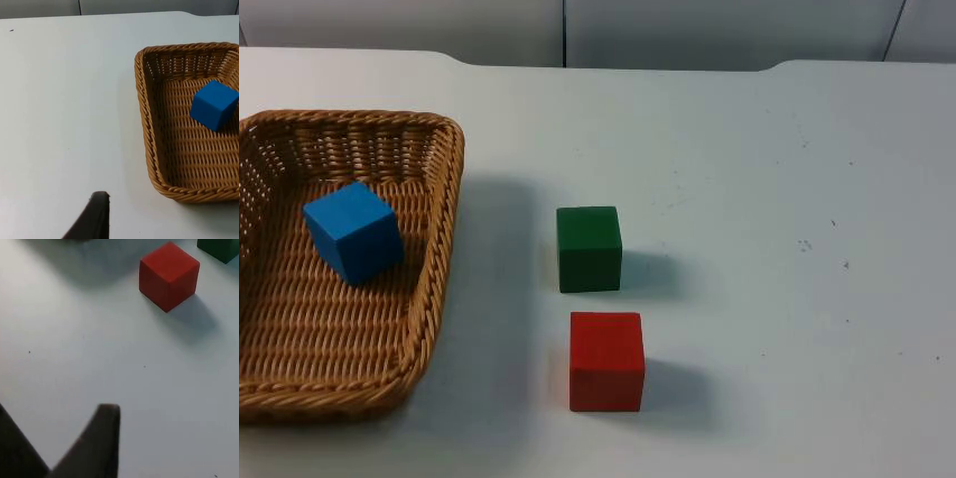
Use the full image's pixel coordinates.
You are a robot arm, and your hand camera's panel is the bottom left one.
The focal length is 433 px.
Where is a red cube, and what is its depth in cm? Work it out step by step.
Pixel: (169, 275)
Endpoints: (149, 299), (186, 253)
Apparent span = sqrt((186 - 149)**2 + (299 - 253)**2) = 59 px
Physical span ~ 6.8 cm
Depth = focal length * physical span / apparent span = 433 * 6.8 / 59 = 49.9 cm
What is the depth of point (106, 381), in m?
0.44
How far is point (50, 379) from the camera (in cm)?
44.1
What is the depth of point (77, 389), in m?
0.43
